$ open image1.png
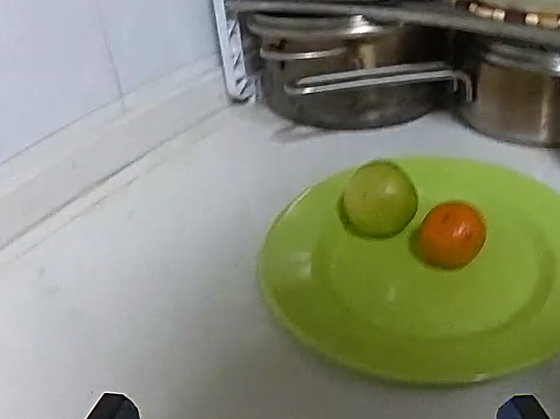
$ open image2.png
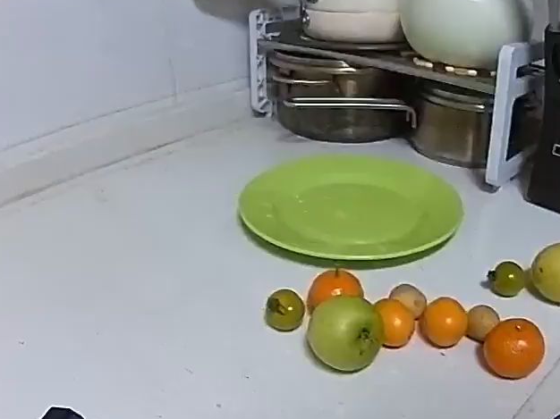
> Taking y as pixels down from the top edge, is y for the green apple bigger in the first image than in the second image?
no
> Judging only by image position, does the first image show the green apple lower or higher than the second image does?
higher
